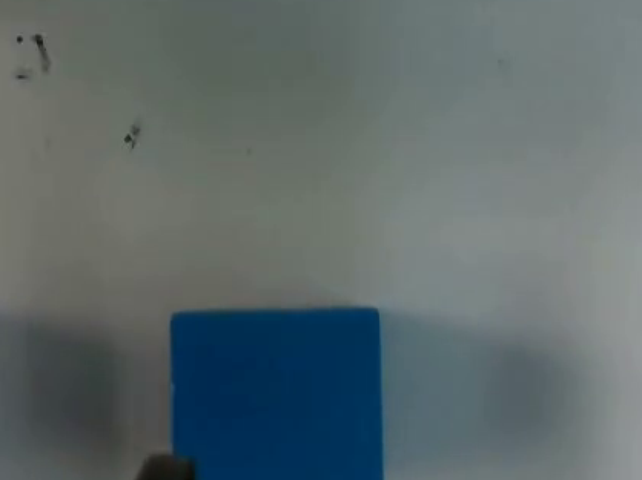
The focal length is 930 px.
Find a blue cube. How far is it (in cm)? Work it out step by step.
Pixel: (274, 388)
Edges: (172, 415), (381, 411)
Apparent size = sqrt((381 - 172)^2 + (415 - 411)^2) = 209 px
Real size: about 4.9 cm
Distance = focal length * real size / apparent size = 930 * 4.9 / 209 = 21.8 cm
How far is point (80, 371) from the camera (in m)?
0.273
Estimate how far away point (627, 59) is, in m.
0.270
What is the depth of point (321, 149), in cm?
27.3
